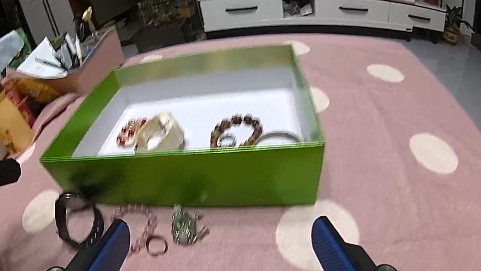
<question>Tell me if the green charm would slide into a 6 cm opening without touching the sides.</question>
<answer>Yep</answer>
